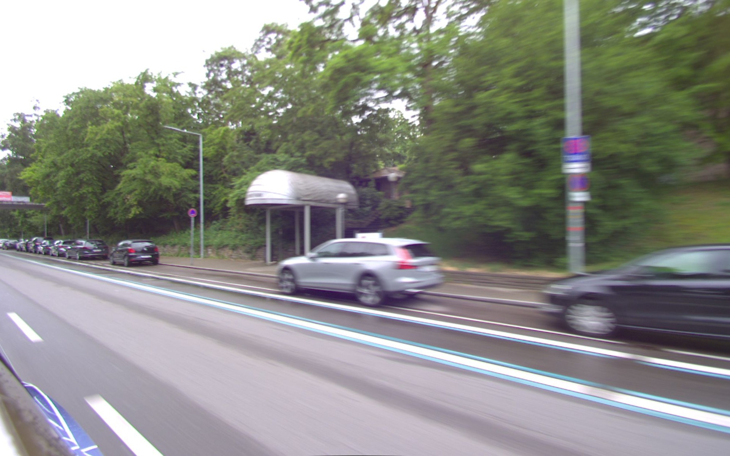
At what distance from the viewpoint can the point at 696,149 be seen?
391 inches

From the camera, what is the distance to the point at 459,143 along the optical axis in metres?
11.7

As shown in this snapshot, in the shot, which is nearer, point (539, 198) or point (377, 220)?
point (539, 198)

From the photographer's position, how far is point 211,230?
28919mm

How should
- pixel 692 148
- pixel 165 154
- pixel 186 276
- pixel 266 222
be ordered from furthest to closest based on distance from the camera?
pixel 165 154
pixel 266 222
pixel 186 276
pixel 692 148

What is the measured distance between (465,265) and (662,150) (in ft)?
19.3

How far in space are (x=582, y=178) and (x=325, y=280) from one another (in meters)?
6.70

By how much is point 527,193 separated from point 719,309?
595 cm

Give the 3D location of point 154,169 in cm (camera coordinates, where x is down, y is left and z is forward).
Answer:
(-397, 1462, 2708)

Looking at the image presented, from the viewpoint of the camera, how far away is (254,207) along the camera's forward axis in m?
18.6

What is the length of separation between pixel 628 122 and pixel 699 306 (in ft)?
19.4

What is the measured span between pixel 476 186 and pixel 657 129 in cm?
453

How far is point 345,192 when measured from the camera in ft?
64.2

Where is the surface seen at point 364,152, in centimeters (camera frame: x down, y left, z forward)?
(-463, -31, 2428)

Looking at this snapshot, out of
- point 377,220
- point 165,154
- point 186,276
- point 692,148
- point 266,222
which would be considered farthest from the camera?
point 165,154

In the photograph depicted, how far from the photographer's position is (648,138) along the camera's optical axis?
9.68 m

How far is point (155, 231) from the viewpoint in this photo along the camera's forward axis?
36.6 metres

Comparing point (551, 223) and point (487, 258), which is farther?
point (487, 258)

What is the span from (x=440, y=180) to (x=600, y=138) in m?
4.78

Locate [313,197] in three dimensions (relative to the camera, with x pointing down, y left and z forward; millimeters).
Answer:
(-1352, 2133, 17743)

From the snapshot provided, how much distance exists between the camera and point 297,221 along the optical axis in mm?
20644

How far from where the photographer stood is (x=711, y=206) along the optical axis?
42.3ft

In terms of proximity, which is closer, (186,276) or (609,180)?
(609,180)
